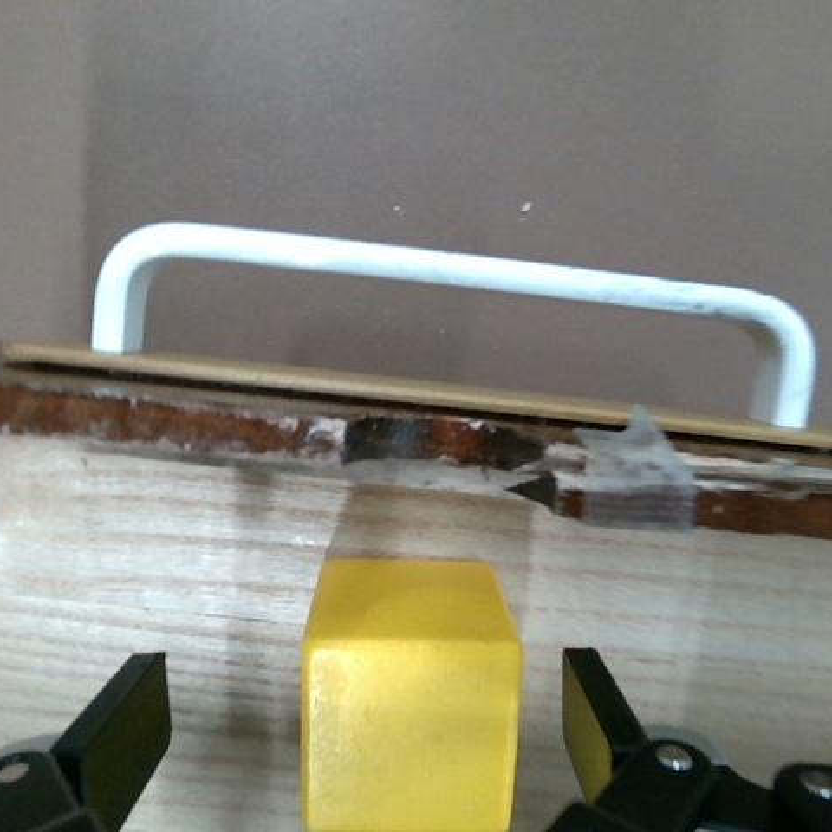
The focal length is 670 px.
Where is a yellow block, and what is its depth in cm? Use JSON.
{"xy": [409, 716], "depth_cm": 14.8}
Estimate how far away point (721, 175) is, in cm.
28.2
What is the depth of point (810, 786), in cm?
9.5
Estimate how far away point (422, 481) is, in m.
0.128
